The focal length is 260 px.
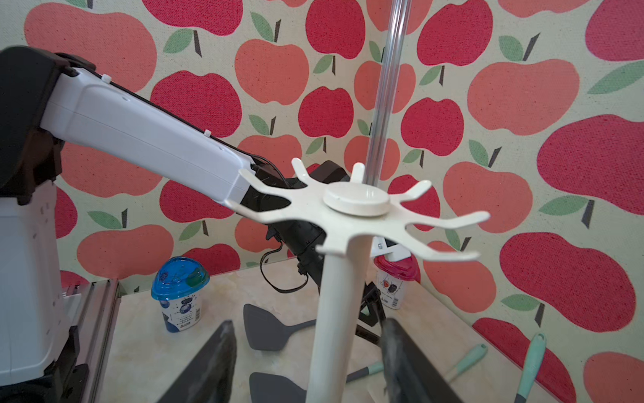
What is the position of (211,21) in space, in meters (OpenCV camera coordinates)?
(-0.231, -0.349, 0.503)

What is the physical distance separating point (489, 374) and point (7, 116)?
74.2 centimetres

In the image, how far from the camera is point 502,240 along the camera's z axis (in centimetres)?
58.3

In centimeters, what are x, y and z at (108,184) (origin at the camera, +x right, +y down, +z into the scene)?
(-45.8, -3.4, 51.9)

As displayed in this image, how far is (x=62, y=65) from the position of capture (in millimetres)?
185

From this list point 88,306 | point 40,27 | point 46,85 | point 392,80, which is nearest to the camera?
point 46,85

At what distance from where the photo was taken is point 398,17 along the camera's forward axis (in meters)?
0.706

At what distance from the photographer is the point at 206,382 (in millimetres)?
74

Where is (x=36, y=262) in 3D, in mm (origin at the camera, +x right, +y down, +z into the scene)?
(-277, 55, 233)

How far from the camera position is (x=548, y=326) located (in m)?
0.533

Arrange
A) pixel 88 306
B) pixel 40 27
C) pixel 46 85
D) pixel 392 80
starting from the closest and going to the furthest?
pixel 46 85 < pixel 40 27 < pixel 88 306 < pixel 392 80

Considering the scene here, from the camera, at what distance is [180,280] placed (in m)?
0.474

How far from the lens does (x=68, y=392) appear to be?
1.241 ft

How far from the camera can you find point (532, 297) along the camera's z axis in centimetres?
55.0

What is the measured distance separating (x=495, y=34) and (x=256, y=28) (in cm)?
51.7

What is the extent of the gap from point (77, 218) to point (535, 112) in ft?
3.115

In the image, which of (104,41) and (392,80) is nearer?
(104,41)

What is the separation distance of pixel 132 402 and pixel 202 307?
188mm

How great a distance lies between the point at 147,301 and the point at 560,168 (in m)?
0.865

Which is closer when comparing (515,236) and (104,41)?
(104,41)

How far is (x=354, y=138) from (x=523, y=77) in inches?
16.17

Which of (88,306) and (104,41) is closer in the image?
(104,41)

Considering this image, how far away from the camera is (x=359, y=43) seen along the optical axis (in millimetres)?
695
